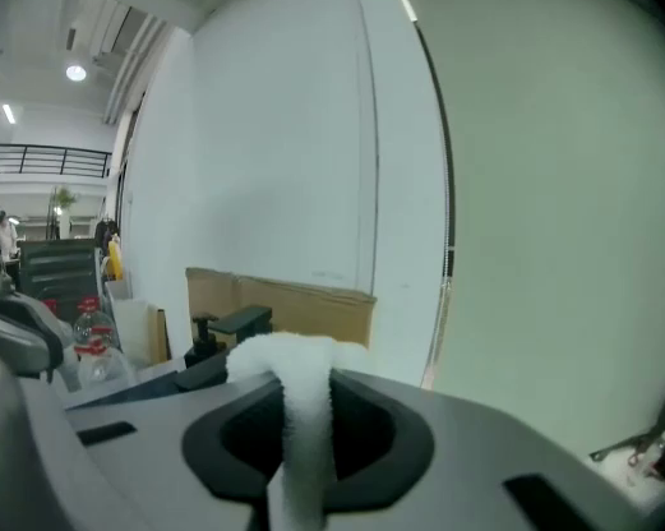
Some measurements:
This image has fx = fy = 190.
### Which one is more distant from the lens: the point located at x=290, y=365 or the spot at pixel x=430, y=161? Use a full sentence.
Between the spot at pixel x=430, y=161 and the point located at x=290, y=365, the one that lies farther from the camera is the spot at pixel x=430, y=161.

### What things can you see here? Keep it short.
Fluffy white object, black and grey gripper, cardboard, plastic bottles with red caps, walls, ceiling light, railing

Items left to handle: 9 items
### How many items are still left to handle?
There are 9 items left to handle.

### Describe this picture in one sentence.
A gripper camera looks out over a fluffy white object at the gripper, with white and pale green walls, a piece of cardboard and some plastic bottles in an indoor space behind it.

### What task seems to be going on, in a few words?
Handling a soft, fluffy white object

